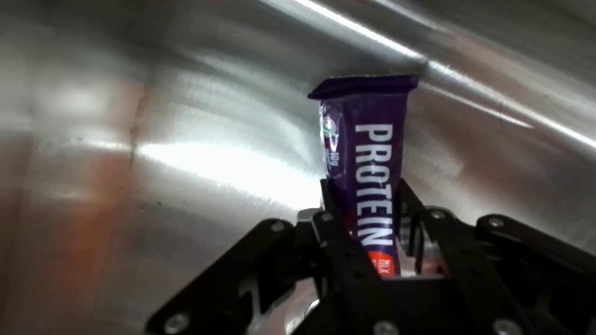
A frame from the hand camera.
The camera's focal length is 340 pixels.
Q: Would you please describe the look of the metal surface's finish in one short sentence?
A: It is shiny and silvery, with bright streaks of reflected light.
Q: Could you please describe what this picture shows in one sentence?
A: A black gripper is at a purple-wrapped bar labelled "PROTEIN", with a shiny metal surface behind it.
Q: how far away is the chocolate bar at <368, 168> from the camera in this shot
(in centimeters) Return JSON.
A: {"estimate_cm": 14.6}
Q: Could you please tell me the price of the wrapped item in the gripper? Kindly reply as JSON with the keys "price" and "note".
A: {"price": null, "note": "The price can't be told from this photo."}
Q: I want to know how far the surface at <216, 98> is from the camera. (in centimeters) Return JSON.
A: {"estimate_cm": 17.0}
